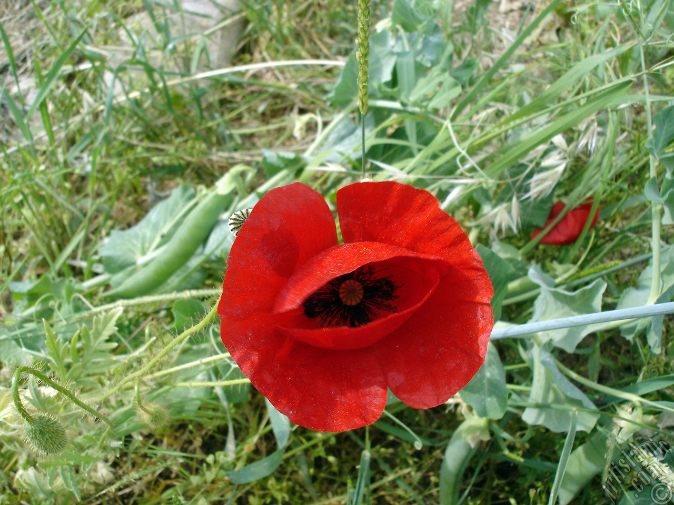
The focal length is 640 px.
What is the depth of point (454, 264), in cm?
17.8
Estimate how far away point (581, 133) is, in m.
0.257
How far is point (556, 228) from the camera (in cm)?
26.6
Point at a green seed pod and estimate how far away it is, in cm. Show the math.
Position in the image: (46, 434)
Edge pixels: (26, 423), (65, 447)
Size in the image = √((65 − 26)² + (447 − 423)²) = 46 px
Physical size ≈ 1.3 cm
Depth = focal length × physical size ÷ size in the image = 640 × 1.3 ÷ 46 = 18.1 cm
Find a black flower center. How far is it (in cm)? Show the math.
Position in the image: (352, 298)
Edge pixels: (304, 312), (402, 285)
Size in the image = √((402 − 304)² + (312 − 285)²) = 102 px
Physical size ≈ 3.2 cm
Depth = focal length × physical size ÷ size in the image = 640 × 3.2 ÷ 102 = 20.1 cm
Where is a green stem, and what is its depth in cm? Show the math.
Position in the image: (653, 204)
Edge pixels: (641, 42), (655, 301)
Size in the image = √((655 − 641)² + (301 − 42)²) = 259 px
Physical size ≈ 8.3 cm
Depth = focal length × physical size ÷ size in the image = 640 × 8.3 ÷ 259 = 20.5 cm
